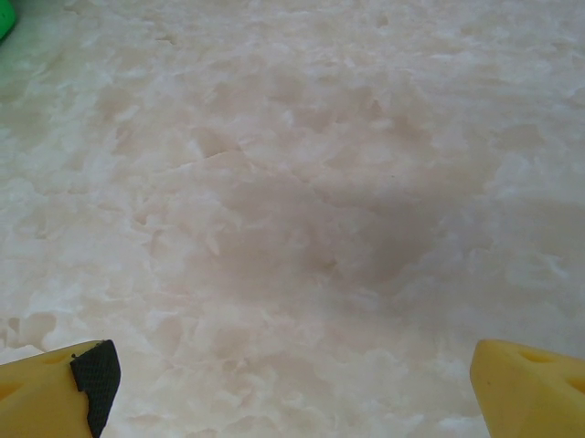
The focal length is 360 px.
Who's closer to the camera, point (58, 199) or point (90, 356)? The nearer one is point (90, 356).
Who's closer to the camera, point (242, 370) or point (15, 228)? The nearer one is point (242, 370).
Who's closer to the camera, point (240, 134) or point (223, 239)? The nearer one is point (223, 239).
How far into the scene is point (33, 287), counting from the camera? It's about 10.7 inches away.
What is the true 3D distance from point (90, 356) to point (33, 287)? I get 9.6 inches.
